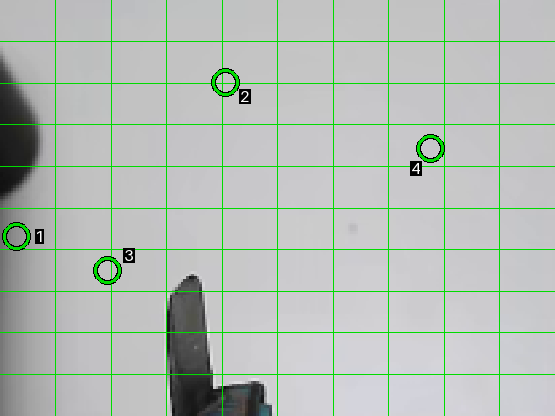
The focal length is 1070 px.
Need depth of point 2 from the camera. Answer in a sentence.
Its depth is about 333 millimetres.
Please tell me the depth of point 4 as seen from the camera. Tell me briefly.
314 millimetres or so.
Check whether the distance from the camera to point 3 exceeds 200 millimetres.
Yep.
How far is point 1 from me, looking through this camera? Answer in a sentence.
That's 320 millimetres.
